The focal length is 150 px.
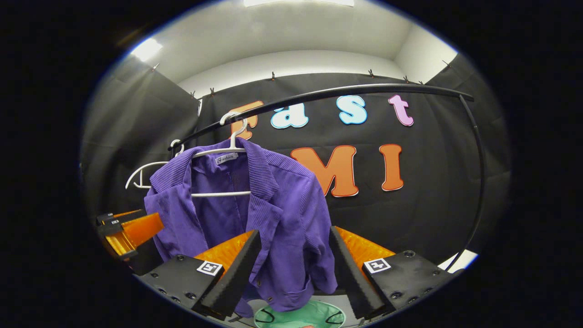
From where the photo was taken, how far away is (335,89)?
20.6cm

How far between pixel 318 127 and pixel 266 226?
75.4cm

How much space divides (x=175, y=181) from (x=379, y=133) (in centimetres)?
101.1

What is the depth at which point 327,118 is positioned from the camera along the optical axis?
2.830ft

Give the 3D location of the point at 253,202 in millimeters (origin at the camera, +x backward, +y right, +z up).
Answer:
(-282, -80, -81)

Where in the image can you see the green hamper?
(296,316)

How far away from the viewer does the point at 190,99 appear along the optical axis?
2.941 feet

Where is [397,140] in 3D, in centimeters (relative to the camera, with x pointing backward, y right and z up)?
(-77.1, 68.9, 20.4)

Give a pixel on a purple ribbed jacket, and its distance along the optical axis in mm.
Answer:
[273,214], 292 mm

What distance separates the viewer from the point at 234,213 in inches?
12.64

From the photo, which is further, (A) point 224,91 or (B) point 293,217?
(A) point 224,91

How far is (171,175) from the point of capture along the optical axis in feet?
0.70

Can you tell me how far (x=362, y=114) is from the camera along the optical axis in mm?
827

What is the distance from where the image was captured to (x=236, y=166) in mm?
321

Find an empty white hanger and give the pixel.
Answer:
(143, 175)

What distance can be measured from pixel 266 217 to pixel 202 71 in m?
2.51

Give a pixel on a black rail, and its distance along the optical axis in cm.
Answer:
(328, 94), 21.5 cm

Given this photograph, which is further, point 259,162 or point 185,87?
point 185,87

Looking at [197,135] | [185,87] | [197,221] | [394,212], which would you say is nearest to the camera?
[197,221]

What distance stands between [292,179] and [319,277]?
390mm

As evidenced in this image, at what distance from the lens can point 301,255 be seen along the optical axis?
0.30m
